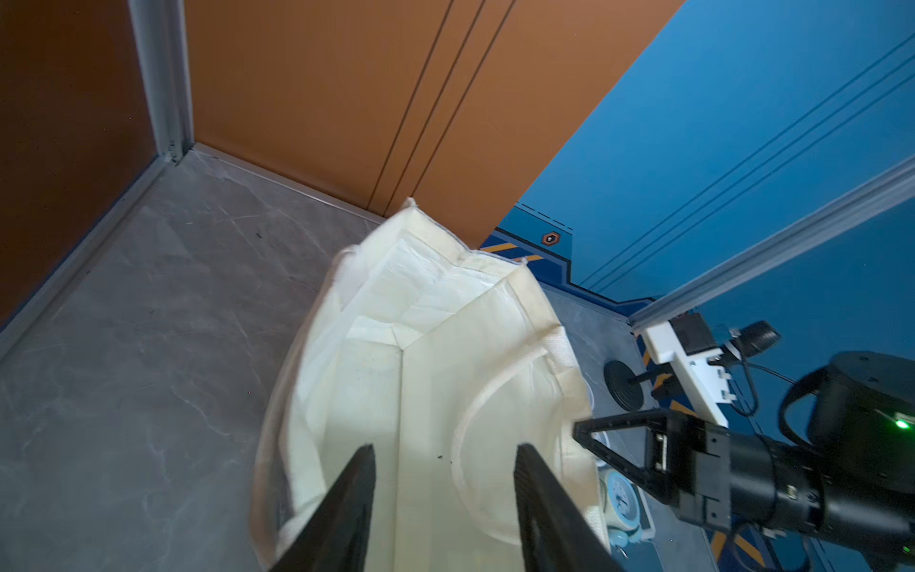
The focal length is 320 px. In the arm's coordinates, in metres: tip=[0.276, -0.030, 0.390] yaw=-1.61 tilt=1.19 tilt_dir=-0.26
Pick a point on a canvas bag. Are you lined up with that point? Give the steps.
Canvas bag: pixel (430, 366)
Spot straight below the gripper: (285, 525)
Offset right in the image ≈ 0.129 m
Offset up in the image ≈ 0.170 m
Image right, in the arm's axes = (cos(yaw), sin(yaw)) = (cos(-1.61), sin(-1.61)) = (-0.039, -0.999)
Image up, in the arm's axes = (-sin(yaw), cos(yaw)) = (0.999, -0.039)
Move = offset right × image right + offset up × image up = 0.129 × (-0.039, -0.999) + 0.170 × (0.999, -0.039) = (0.165, -0.136) m
New position = tip + move = (0.276, -0.030) + (0.165, -0.136) = (0.441, -0.166) m
Distance to move = √(0.165² + (-0.136)²) = 0.214 m
Lined up (within 0.02 m)? 0.214 ≥ 0.02, so no
